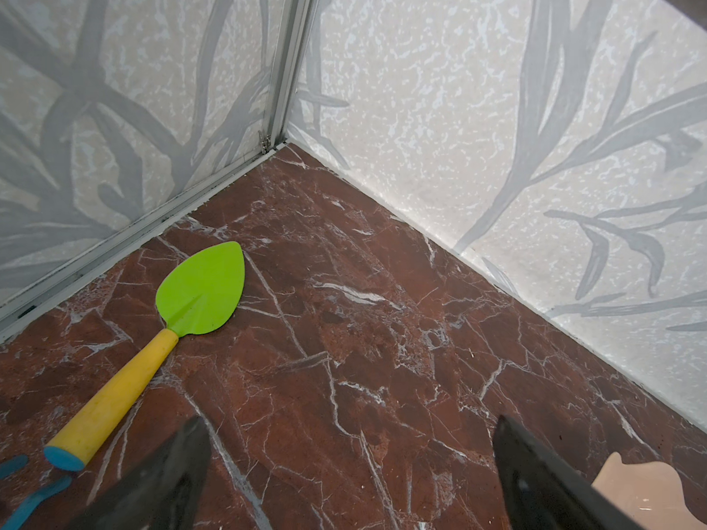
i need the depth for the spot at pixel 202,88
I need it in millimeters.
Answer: 359 mm
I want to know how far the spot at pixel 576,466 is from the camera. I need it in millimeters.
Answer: 376 mm
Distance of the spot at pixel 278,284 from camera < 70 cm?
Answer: yes
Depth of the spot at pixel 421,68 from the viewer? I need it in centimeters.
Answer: 41.3 cm
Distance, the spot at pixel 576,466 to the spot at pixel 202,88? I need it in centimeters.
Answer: 63.7 cm
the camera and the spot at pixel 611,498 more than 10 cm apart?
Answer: yes
